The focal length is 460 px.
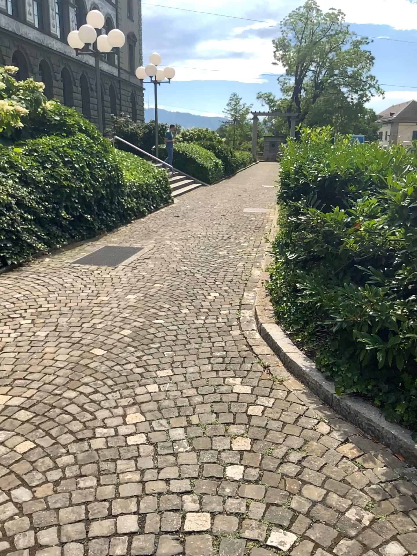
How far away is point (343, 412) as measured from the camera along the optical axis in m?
2.59

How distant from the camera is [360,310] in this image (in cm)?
276

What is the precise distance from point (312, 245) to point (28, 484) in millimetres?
2539

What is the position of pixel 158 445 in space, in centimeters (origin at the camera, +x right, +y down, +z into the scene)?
(-25, 88, 234)

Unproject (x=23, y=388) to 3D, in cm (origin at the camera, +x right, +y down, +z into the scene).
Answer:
(-115, 73, 289)

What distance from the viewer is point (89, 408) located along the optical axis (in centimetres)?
268

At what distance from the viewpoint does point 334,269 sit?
3285mm

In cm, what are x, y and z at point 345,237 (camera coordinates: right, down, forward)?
(91, -23, 305)

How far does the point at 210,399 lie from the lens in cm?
280

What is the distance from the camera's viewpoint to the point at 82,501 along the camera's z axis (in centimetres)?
194

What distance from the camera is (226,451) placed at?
2271mm

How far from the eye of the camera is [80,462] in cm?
219

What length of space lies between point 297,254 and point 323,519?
7.51 feet

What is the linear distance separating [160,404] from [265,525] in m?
1.09

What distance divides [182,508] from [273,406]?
0.96 m

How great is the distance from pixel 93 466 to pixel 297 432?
104 centimetres

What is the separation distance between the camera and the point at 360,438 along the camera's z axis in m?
2.36
